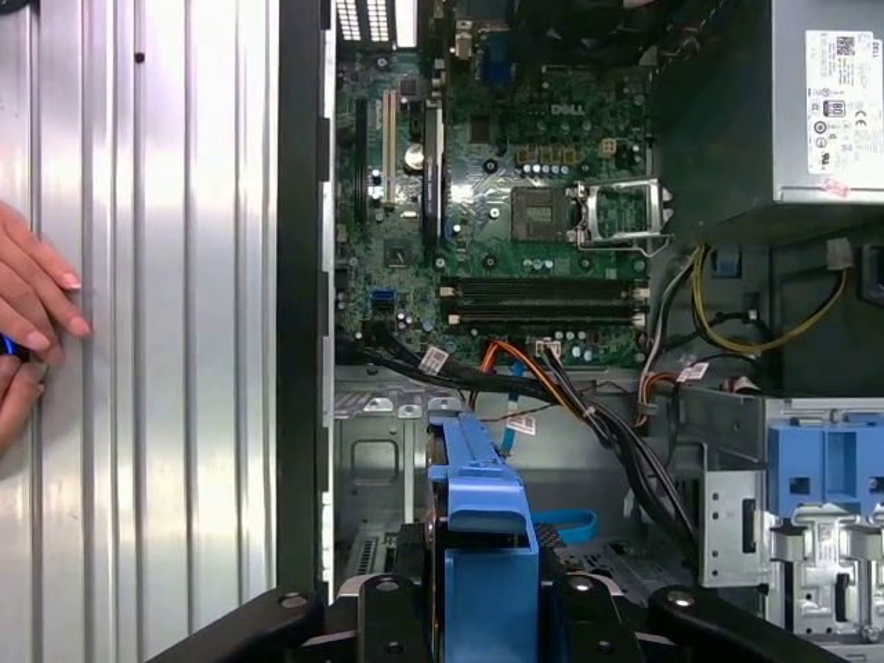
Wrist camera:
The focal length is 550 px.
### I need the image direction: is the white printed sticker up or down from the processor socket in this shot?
up

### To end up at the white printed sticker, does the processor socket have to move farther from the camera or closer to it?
closer

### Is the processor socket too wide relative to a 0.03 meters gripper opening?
Yes

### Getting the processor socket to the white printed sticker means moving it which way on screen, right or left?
right

